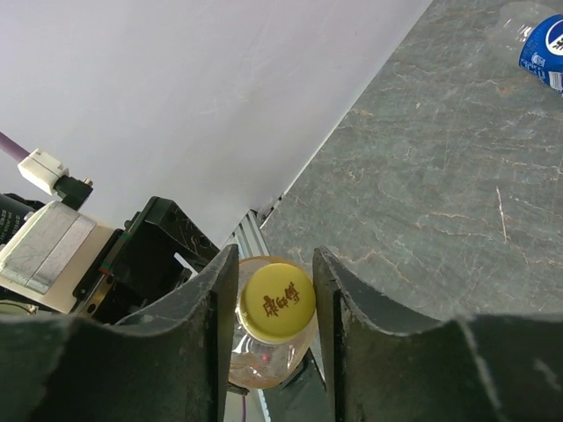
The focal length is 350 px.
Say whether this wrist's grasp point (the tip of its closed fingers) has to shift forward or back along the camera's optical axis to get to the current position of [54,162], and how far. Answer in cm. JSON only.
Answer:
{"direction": "forward", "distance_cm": 3.5}

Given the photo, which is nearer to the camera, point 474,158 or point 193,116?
point 474,158

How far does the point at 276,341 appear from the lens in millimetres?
131

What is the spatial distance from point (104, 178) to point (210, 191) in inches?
8.42

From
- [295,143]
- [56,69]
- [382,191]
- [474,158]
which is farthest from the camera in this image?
[295,143]

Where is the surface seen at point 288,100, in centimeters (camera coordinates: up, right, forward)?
(22.7, 1.6, 70.2)

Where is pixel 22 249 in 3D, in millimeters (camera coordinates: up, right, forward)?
(-17, -121, 160)

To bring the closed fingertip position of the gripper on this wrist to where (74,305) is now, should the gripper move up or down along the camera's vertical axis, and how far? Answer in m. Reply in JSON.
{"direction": "down", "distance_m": 0.040}

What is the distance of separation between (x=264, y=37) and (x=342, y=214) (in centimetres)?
35.2

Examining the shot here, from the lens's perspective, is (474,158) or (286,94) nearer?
(474,158)

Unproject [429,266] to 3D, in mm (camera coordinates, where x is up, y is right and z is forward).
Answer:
(-67, 182, 418)

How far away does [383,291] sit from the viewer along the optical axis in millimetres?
456

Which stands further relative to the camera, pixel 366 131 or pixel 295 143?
pixel 295 143

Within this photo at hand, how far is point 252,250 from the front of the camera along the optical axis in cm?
74.7

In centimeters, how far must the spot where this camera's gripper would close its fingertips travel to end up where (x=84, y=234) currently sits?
10.4

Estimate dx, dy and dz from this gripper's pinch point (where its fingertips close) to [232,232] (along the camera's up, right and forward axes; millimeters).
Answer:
(-32, -114, 696)

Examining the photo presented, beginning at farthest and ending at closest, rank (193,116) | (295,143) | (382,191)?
(295,143), (193,116), (382,191)

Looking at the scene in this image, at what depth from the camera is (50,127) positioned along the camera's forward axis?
600mm

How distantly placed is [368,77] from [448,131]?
0.292 metres

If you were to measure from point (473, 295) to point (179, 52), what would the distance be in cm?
57.8

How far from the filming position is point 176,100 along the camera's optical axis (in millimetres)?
639

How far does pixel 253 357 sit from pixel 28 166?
152mm

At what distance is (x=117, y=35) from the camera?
55.5 cm

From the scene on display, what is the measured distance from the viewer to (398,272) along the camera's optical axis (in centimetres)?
44.8

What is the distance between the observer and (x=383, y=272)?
1.526 ft

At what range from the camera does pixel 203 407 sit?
0.257 ft

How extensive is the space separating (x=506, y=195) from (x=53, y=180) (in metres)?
0.421
